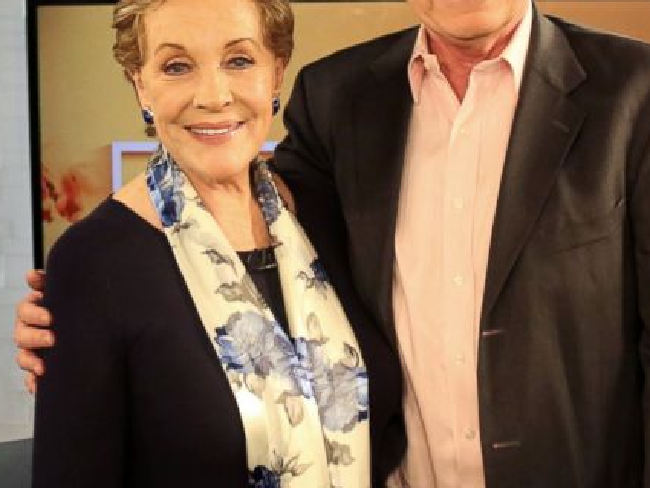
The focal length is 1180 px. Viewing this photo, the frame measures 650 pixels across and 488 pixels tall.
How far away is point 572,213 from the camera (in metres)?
1.62

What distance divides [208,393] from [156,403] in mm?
69

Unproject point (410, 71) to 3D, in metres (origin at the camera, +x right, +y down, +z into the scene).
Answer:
(0.13, -0.27, 1.82)

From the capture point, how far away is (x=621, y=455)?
1.69 m

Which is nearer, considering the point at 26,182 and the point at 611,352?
the point at 611,352

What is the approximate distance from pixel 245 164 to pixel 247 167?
35 millimetres

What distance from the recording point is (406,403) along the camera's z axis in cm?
177

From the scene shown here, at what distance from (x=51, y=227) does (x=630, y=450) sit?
123 inches

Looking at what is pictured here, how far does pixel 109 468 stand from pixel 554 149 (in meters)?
0.74

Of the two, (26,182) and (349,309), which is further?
(26,182)

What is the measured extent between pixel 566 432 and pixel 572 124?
0.42 meters

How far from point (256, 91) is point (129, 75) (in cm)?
20

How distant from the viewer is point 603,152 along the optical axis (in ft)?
5.35

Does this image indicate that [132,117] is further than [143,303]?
Yes

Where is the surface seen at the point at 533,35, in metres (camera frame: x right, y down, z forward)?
(0.31, -0.31, 1.73)

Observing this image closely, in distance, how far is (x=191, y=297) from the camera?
1.58m

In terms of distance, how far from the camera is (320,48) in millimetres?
4229

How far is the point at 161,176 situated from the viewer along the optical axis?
166 cm

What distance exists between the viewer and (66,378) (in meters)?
1.54

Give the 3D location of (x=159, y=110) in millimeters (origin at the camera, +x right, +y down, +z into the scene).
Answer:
(-230, -186, 1640)

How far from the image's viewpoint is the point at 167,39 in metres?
1.59
